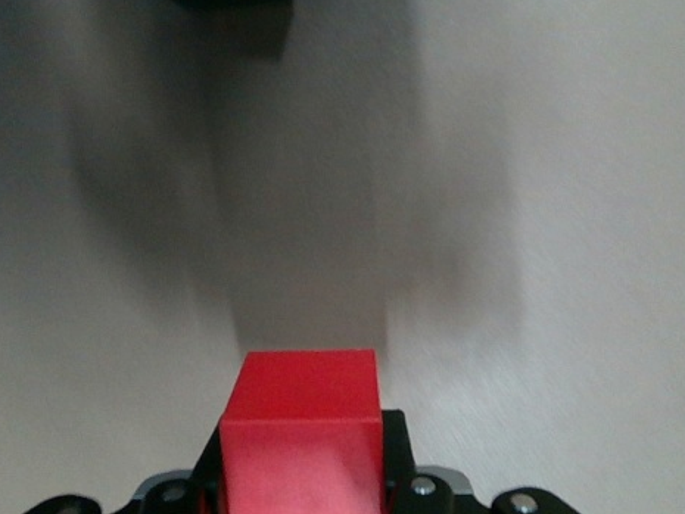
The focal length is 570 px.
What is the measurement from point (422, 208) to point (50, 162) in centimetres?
12.3

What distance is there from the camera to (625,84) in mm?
167

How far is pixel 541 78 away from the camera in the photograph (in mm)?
169

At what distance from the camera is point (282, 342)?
19.0 centimetres

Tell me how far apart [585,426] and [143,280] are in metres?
0.153

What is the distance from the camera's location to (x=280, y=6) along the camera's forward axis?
0.173m

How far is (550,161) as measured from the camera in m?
0.172

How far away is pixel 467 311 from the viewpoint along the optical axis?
18.2 cm

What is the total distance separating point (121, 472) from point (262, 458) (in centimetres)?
10.6

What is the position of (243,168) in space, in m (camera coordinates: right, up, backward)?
(-0.032, 0.028, -0.182)

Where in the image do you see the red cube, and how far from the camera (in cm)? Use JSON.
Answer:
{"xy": [304, 448], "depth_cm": 12.4}

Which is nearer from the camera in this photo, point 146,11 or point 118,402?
point 146,11

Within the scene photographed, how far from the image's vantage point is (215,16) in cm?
17.5

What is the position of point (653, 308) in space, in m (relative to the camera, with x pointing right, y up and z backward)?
(0.097, -0.016, -0.176)

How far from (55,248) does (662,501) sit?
0.713ft

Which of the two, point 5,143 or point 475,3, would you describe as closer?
point 475,3

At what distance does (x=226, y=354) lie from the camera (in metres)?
0.193
